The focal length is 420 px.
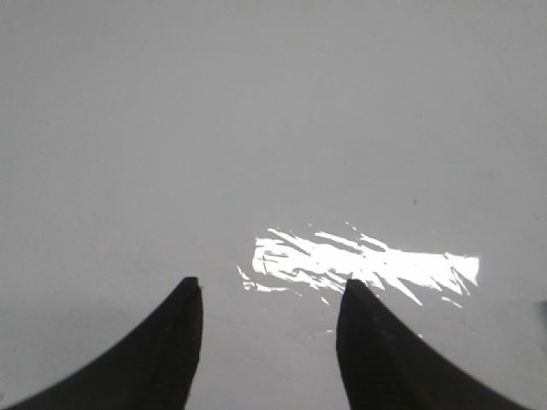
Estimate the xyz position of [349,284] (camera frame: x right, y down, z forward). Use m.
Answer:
(0.020, 0.025, 0.110)

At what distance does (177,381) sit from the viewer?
91 mm

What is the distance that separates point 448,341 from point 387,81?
0.198m

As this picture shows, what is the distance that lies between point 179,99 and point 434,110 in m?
0.195

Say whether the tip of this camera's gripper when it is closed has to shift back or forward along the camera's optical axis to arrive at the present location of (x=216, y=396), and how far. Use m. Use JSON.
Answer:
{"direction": "forward", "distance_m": 0.101}

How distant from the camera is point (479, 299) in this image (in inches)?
10.13

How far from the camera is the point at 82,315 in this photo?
0.750ft

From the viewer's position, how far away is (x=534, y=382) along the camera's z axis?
0.236 m

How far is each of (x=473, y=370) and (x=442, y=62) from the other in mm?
242

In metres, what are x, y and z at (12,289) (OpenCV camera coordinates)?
(-0.142, 0.055, 0.231)

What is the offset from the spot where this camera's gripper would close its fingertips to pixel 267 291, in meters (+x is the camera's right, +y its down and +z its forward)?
(-0.004, 0.028, 0.130)

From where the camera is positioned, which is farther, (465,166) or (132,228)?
(465,166)

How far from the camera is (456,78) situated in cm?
35.1

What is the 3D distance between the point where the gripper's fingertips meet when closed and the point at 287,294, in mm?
134

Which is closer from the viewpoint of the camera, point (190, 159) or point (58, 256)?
point (58, 256)

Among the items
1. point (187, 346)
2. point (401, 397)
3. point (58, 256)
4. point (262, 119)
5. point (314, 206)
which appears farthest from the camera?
point (262, 119)

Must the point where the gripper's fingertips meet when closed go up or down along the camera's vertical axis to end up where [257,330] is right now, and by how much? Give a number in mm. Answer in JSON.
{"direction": "down", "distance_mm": 46}

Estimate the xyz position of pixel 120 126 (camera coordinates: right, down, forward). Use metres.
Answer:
(-0.104, -0.041, 0.287)

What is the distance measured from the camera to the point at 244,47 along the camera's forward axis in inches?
13.32

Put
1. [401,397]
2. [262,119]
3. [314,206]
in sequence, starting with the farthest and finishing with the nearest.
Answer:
1. [262,119]
2. [314,206]
3. [401,397]

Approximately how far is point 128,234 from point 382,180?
0.557 feet

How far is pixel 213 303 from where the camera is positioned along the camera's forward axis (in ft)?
0.786

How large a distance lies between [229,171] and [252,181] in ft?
0.056

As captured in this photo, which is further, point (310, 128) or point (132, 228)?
point (310, 128)

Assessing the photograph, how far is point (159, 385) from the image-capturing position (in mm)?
77

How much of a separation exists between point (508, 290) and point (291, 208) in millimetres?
142

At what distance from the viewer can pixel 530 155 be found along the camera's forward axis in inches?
12.57
